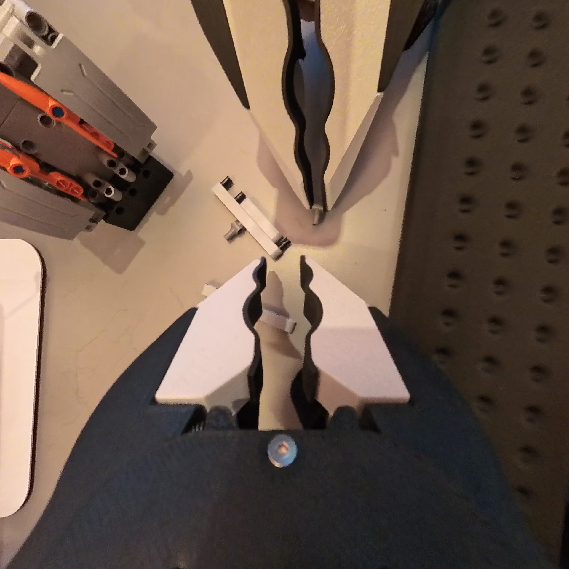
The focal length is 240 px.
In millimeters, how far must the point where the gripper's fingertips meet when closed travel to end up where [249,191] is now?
66

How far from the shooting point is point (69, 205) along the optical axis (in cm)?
13.7

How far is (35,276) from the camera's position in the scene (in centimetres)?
19.8

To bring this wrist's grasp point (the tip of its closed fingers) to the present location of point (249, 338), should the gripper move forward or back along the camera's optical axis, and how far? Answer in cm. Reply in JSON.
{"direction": "back", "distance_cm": 7.2}

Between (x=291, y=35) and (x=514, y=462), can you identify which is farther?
(x=514, y=462)

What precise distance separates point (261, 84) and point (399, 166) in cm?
10.4

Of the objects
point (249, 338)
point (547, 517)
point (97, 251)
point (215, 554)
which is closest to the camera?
point (215, 554)

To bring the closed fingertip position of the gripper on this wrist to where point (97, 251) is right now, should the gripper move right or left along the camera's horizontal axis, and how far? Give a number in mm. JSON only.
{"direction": "left", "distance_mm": 152}

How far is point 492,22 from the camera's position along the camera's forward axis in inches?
5.44

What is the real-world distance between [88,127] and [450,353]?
0.775 ft

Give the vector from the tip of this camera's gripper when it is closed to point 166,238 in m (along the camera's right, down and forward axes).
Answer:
(-0.092, -0.021, 0.035)

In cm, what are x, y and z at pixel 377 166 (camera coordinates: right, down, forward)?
(6.4, -8.1, 16.5)

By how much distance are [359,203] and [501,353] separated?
12.0cm

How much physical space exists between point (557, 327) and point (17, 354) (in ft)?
1.23

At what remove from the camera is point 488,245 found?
133mm

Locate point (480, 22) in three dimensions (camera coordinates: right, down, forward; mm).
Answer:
(114, -153, 139)

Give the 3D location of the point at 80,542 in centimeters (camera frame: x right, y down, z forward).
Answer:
(-3.3, 4.1, 3.8)

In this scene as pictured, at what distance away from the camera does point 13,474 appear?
192 millimetres

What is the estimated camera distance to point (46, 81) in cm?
10.4

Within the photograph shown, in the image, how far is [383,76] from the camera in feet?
0.32

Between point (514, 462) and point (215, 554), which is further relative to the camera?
point (514, 462)

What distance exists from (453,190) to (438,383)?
122 millimetres

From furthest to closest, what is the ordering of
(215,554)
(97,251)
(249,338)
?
(97,251) > (249,338) > (215,554)

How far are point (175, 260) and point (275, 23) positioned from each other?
0.15 meters

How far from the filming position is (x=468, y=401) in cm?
13.1

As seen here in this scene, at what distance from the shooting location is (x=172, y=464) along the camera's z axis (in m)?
0.05

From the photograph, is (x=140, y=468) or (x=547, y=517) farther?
(x=547, y=517)
